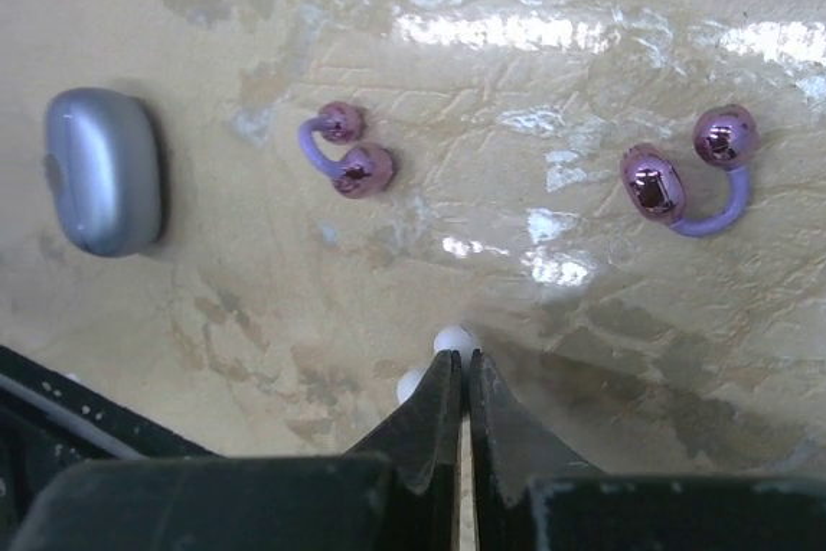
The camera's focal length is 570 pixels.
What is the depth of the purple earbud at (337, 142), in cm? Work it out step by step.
True size ≈ 2.6 cm
Edge pixels: (318, 115), (374, 192)
Size in pixels = sqrt((374 - 318)^2 + (192 - 115)^2) = 95 px
Distance = focal length * true size / size in pixels = 570 * 2.6 / 95 = 15.6 cm
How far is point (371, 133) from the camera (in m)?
0.171
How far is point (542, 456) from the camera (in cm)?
8.0
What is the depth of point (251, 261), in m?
0.209
